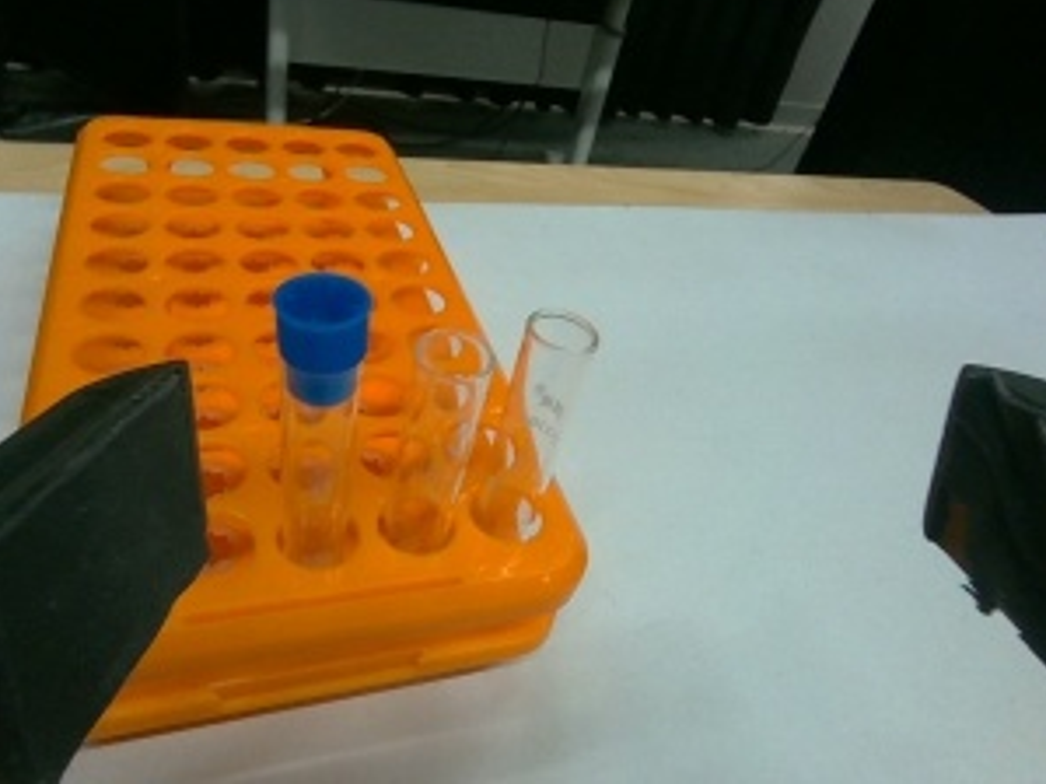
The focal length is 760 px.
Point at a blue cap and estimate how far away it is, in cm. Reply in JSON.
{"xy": [320, 302], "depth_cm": 13.0}
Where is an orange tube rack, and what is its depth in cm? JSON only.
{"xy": [211, 208], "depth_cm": 26.8}
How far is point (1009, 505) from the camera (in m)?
0.074
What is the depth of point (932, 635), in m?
0.244
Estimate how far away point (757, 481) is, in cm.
28.6
